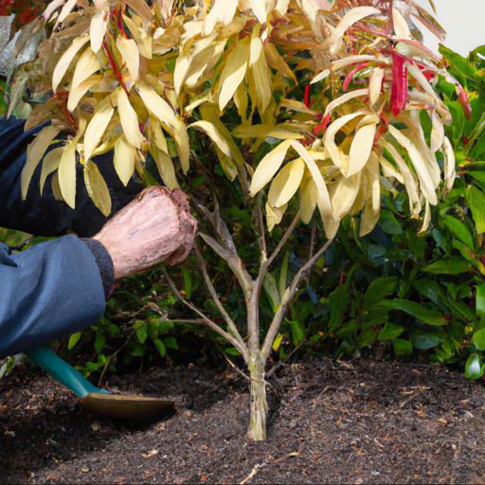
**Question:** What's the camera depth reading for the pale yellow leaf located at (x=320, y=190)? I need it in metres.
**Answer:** 1.31 meters.

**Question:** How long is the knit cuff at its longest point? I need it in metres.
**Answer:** 0.08 meters.

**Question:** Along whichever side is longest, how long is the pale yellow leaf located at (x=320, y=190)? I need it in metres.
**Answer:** 0.12 meters.

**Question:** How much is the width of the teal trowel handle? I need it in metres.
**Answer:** 0.03 meters.

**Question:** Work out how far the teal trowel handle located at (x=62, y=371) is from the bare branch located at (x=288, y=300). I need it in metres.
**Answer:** 0.35 meters.

